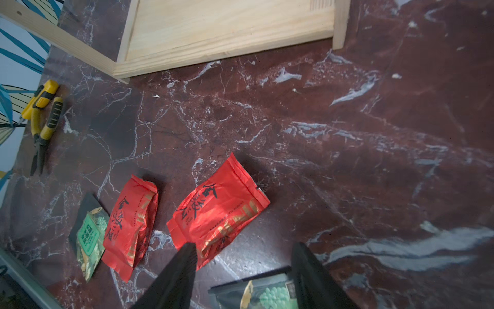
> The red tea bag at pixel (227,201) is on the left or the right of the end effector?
left
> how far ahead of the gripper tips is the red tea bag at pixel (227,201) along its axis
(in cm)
5.5
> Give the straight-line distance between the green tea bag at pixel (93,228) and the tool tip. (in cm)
26.4
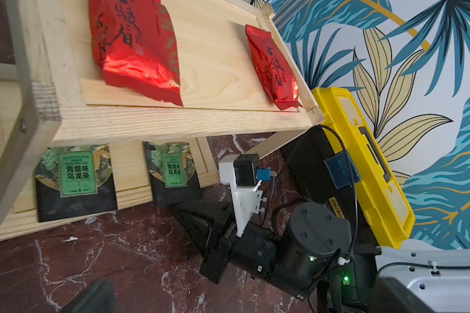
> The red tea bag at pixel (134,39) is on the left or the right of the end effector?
left
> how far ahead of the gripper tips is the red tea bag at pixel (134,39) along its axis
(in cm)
12.4
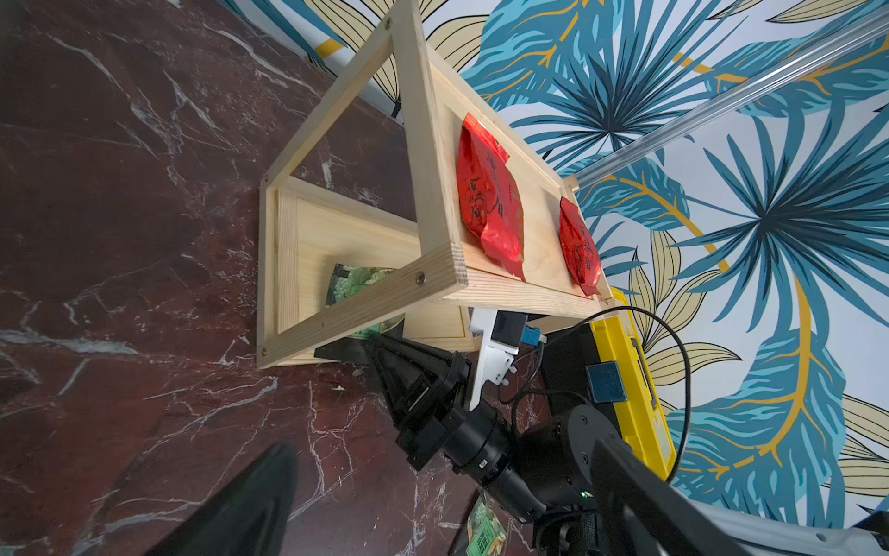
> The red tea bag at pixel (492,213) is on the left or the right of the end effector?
right
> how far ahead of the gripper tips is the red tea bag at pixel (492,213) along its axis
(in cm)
11.9
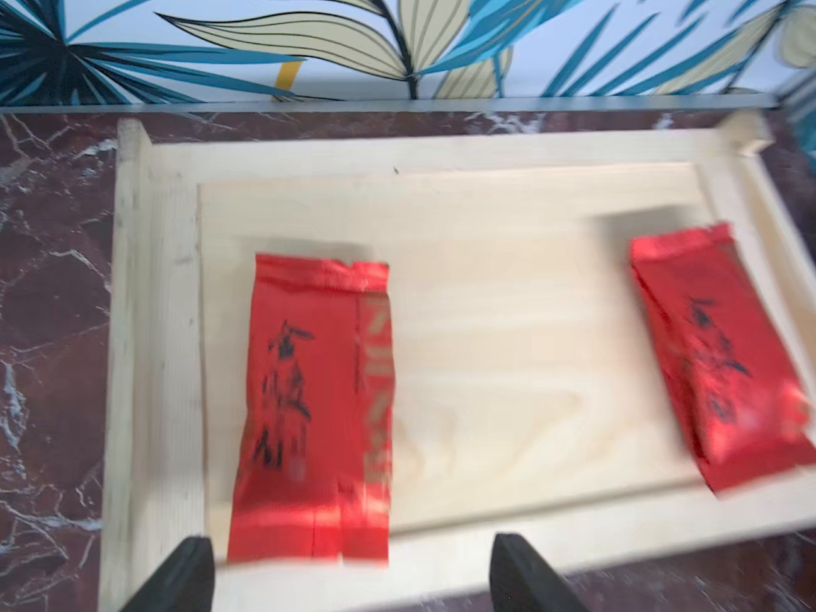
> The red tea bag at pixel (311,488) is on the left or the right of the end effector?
left
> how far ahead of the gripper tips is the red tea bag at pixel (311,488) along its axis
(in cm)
4.2
